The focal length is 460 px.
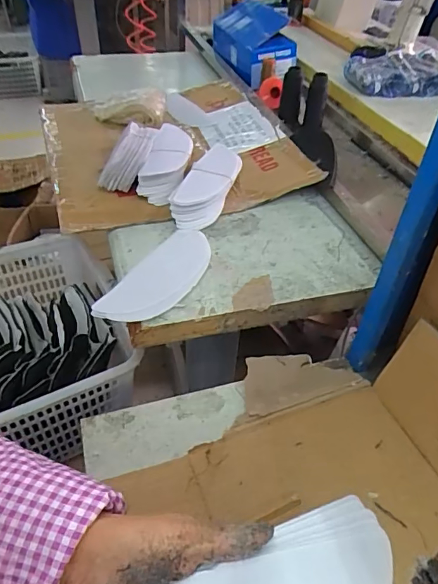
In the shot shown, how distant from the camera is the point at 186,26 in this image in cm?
169.7

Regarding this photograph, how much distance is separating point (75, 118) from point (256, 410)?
35.81 inches

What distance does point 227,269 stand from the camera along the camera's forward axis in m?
0.706

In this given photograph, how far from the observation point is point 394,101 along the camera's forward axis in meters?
1.089

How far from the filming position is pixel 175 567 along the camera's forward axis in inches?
11.05

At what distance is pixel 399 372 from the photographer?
57.3cm

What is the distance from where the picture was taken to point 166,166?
0.805 m

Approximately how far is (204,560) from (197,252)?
1.605 feet

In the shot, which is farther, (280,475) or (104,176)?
(104,176)

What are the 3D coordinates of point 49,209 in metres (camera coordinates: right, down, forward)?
(-0.571, -0.278, 1.540)

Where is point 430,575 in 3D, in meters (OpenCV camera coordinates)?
(0.068, 0.091, 0.148)

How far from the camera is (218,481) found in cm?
51.2

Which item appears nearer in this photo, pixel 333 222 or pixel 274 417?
pixel 274 417

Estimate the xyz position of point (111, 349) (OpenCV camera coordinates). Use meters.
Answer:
(-0.211, 0.112, 0.894)

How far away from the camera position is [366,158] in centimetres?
97.0

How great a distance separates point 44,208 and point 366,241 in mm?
1158

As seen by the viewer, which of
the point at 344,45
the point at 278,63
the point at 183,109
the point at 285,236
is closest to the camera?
the point at 285,236

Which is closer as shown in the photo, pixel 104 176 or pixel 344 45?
pixel 104 176

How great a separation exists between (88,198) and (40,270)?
0.900ft

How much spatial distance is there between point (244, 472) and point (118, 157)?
1.994ft

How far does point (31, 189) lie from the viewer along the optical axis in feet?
5.650

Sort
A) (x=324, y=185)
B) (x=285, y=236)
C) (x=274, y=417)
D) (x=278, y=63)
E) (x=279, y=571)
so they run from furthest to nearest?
(x=278, y=63) → (x=324, y=185) → (x=285, y=236) → (x=274, y=417) → (x=279, y=571)

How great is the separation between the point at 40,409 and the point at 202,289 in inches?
12.19
